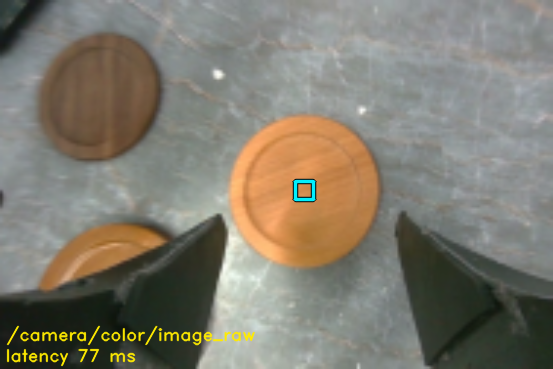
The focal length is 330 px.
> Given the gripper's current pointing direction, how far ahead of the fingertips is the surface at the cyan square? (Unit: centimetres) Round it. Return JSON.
{"estimate_cm": 4}
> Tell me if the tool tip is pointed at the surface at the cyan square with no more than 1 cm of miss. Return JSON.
{"estimate": false}
